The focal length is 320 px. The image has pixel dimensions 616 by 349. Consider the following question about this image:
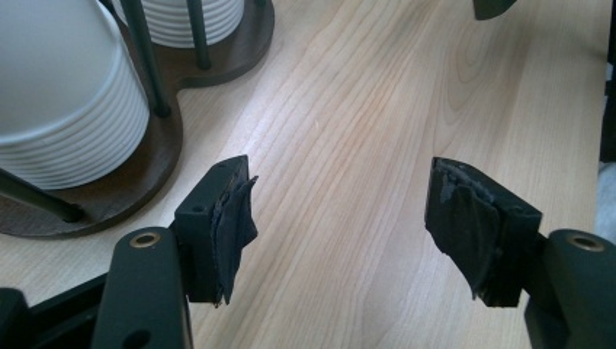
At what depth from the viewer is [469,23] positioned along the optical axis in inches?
10.66

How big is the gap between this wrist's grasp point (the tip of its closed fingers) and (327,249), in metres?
0.07

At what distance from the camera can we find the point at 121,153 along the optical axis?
146 millimetres

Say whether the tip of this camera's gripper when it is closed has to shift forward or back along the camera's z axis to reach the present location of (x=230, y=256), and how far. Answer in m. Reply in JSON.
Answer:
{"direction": "back", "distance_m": 0.029}

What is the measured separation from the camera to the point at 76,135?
0.12 metres

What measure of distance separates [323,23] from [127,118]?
6.14 inches

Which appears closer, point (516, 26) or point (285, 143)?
point (285, 143)

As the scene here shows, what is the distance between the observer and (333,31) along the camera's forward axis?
0.23m

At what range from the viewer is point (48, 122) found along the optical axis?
104 mm

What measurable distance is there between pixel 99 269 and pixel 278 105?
128 millimetres

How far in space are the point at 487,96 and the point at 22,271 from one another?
303 millimetres

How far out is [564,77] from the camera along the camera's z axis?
10.82 inches

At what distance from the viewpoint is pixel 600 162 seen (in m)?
0.25

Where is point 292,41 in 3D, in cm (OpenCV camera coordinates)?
(-1.1, -9.2, 21.8)

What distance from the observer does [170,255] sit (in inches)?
2.43

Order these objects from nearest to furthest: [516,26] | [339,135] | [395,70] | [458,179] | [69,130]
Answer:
[458,179]
[69,130]
[339,135]
[395,70]
[516,26]

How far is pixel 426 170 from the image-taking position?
206mm

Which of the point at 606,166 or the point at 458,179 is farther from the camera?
the point at 606,166

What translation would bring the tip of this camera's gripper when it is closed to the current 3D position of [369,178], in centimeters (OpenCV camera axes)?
(2.8, 0.0, 8.3)

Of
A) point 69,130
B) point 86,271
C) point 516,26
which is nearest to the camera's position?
point 69,130

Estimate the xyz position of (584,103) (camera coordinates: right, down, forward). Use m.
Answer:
(0.238, -0.061, 0.269)

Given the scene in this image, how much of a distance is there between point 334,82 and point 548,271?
17.5cm

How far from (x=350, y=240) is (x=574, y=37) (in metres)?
0.31

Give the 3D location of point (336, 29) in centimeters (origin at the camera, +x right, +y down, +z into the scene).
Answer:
(2.1, -10.7, 23.2)

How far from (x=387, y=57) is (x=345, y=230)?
5.36 inches

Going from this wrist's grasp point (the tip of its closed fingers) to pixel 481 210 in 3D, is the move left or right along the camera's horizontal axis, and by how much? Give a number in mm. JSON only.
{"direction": "right", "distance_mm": 31}

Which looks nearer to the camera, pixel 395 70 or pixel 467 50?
pixel 395 70
